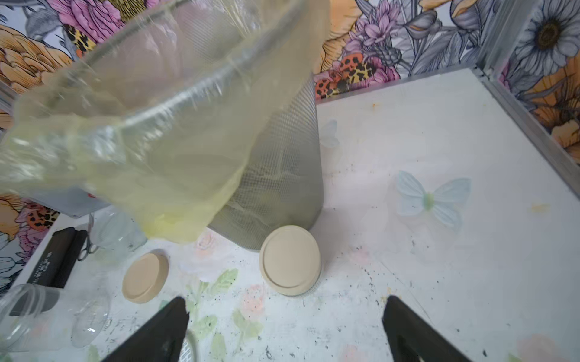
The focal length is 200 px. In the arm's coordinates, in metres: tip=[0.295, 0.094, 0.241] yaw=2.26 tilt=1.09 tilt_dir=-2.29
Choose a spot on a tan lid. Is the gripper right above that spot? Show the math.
Tan lid: pixel (291, 263)
Going straight down, the gripper lands at: (334, 328)
Gap right in the picture ≈ -0.042 m
Gap up in the picture ≈ 0.065 m
Picture right, in the arm's axes = (cos(yaw), sin(yaw)) = (cos(2.26), sin(2.26)) = (-0.636, 0.772)
Picture up, in the arm's axes = (-sin(yaw), cos(yaw)) = (-0.772, -0.636)
Move = gap right × picture right + gap up × picture up = -0.042 × (-0.636, 0.772) + 0.065 × (-0.772, -0.636) = (-0.023, -0.074) m
Target = tip + move = (0.295, 0.094) + (-0.023, -0.074) = (0.272, 0.020) m
Length of the move = √((-0.023)² + (-0.074)²) = 0.077 m
Lined up (within 0.02 m)? 0.077 ≥ 0.02, so no
